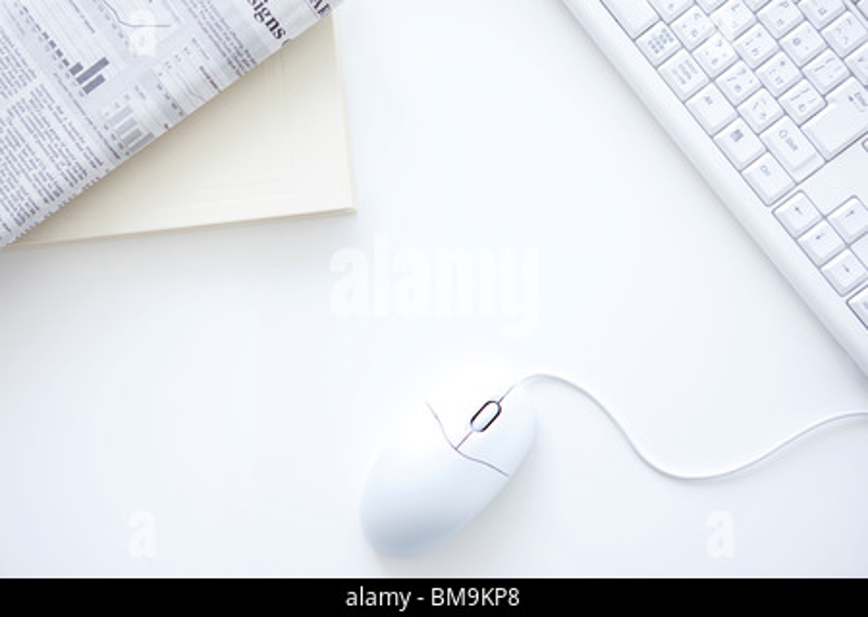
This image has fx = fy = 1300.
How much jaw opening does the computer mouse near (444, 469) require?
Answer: 5.6 cm.
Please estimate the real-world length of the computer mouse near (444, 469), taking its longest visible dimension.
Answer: 10.3 cm.
